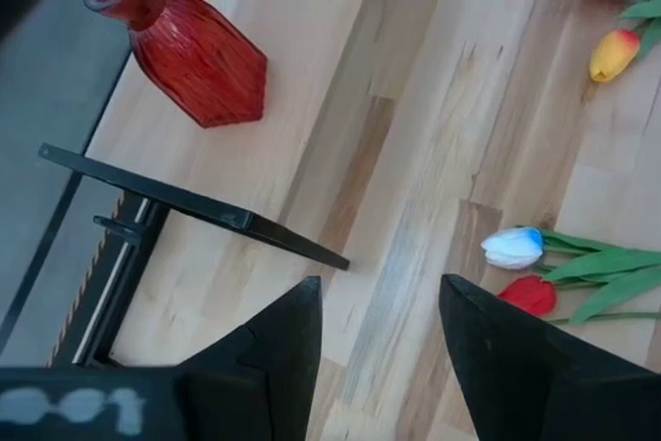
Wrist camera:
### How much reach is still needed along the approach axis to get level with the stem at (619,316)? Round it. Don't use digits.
Seventeen centimetres.

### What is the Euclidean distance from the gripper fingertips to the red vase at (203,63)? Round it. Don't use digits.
Twenty centimetres.

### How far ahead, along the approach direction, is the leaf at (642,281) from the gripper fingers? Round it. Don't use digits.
Eighteen centimetres.

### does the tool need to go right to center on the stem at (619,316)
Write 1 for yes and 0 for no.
1

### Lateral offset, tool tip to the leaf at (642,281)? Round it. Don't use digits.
Twenty-two centimetres to the right.

